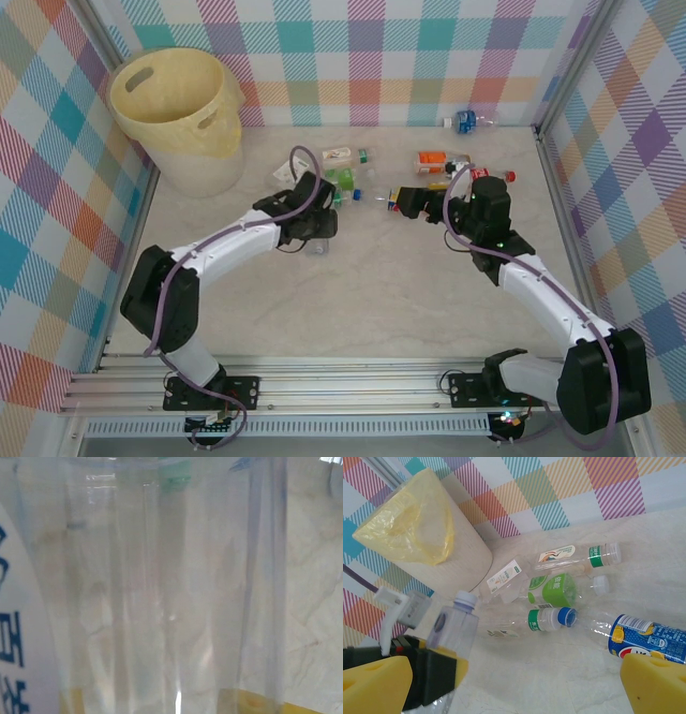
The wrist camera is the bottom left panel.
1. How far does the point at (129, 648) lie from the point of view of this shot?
About 198 mm.
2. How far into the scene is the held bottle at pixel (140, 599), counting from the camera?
203 mm.
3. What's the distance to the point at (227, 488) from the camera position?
228 mm from the camera.
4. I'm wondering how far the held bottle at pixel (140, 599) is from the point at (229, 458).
127 mm or so.
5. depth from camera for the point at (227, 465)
Estimated at 229 mm.
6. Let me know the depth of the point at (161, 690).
It's 200 mm away.
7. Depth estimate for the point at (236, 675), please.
Approximately 214 mm.
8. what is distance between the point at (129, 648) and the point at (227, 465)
They're about 153 mm apart.
